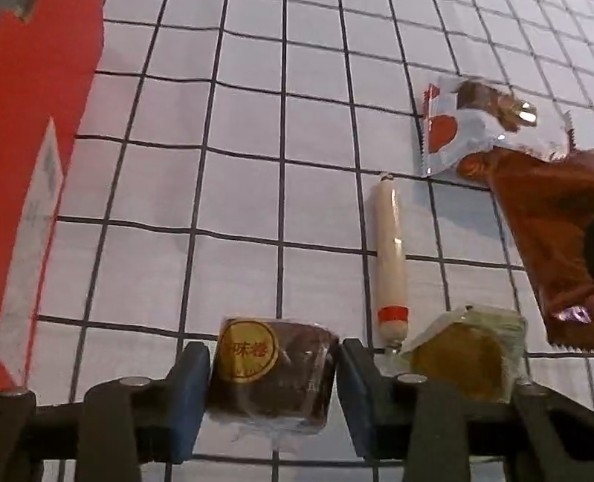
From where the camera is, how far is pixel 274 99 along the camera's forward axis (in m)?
0.283

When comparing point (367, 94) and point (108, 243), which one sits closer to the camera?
point (108, 243)

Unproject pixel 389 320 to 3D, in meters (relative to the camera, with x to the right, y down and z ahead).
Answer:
(0.037, 0.032, 0.218)

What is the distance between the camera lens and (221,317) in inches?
8.38

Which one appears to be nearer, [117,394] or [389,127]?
[117,394]

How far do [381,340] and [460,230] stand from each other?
76mm

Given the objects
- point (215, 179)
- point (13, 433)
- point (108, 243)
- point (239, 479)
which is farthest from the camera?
point (215, 179)

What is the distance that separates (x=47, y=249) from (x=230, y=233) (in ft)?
0.252

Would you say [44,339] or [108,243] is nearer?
[44,339]

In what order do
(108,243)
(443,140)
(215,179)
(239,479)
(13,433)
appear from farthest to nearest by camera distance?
(443,140), (215,179), (108,243), (239,479), (13,433)

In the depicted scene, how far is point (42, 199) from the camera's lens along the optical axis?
0.195m

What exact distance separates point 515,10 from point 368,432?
1.353 feet

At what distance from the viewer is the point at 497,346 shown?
0.640 ft

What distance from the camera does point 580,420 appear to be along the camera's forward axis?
82 millimetres

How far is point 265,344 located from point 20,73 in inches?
4.30

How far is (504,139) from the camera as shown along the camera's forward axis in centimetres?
26.1

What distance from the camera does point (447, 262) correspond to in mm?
251

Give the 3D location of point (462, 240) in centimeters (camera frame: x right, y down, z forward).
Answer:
(7.9, 0.0, 26.0)

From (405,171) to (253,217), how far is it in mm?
84

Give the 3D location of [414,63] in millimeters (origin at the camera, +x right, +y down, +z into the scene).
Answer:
(73, -109, 327)

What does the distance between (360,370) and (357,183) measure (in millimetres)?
160

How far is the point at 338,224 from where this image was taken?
0.817 ft

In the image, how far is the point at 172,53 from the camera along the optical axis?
0.287 m
